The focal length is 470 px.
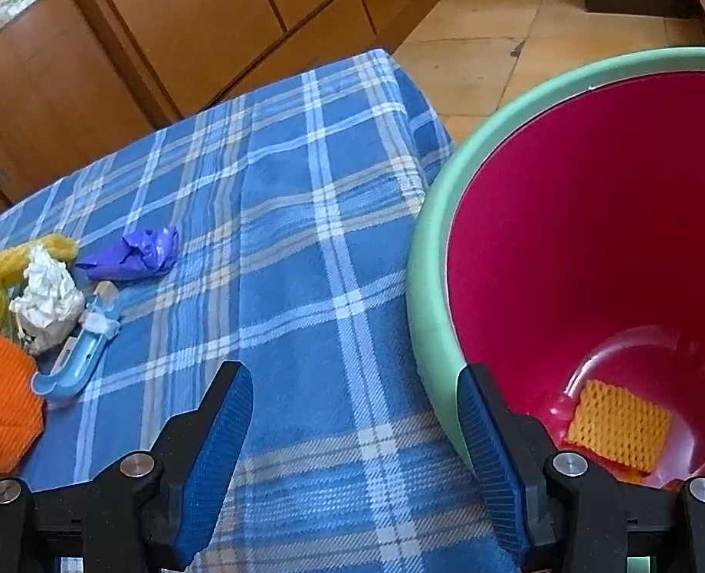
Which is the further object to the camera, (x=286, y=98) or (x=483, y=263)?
(x=286, y=98)

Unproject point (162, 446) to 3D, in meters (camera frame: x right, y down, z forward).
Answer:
(-0.037, 0.032, 0.084)

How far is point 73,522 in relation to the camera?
66mm

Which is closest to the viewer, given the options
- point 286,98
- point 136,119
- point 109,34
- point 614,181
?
point 614,181

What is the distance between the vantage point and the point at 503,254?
23.9 cm

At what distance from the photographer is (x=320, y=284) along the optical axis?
22.2 cm

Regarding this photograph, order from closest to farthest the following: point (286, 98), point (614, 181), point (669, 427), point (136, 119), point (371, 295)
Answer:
point (371, 295) < point (614, 181) < point (669, 427) < point (286, 98) < point (136, 119)

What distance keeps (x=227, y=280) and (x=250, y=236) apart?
1.20 inches

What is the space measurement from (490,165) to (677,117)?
122 millimetres

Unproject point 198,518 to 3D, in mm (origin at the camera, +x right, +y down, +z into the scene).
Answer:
(-28, 43, 76)

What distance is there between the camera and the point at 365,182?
259mm

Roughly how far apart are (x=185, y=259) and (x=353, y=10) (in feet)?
4.364

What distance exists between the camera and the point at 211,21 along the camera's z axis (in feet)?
2.928

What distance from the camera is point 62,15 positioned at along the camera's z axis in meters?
0.673

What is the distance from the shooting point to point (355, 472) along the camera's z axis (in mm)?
160

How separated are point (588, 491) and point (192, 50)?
103.9 cm

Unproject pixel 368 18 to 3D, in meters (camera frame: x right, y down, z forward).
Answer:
(0.050, -0.873, 1.375)

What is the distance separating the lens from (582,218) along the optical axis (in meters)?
0.264

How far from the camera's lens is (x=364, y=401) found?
17.7 centimetres

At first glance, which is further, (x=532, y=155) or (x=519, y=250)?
(x=519, y=250)

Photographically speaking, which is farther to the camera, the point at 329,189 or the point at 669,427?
the point at 669,427

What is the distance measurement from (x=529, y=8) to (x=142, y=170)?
1.728 m

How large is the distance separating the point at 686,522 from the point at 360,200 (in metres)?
0.219
